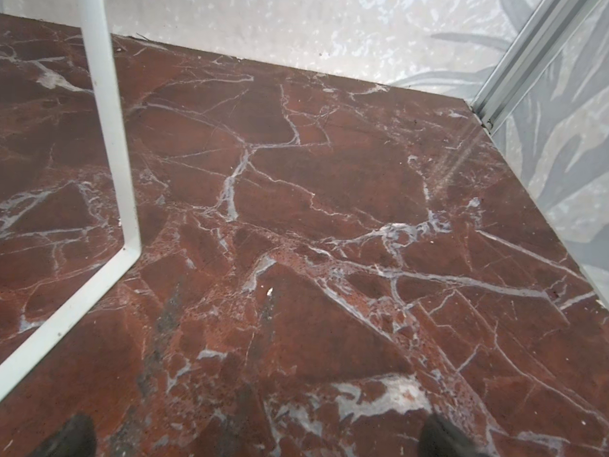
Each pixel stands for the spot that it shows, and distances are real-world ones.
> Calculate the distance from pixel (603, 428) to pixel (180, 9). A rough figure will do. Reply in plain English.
The Euclidean distance from pixel (603, 428) to pixel (180, 9) measures 48 centimeters.
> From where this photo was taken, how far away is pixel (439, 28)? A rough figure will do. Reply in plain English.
The camera's distance to pixel (439, 28) comes out to 42 centimeters.
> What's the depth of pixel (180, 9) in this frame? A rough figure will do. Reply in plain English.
Seen from the camera, pixel (180, 9) lies at a depth of 36 centimeters.
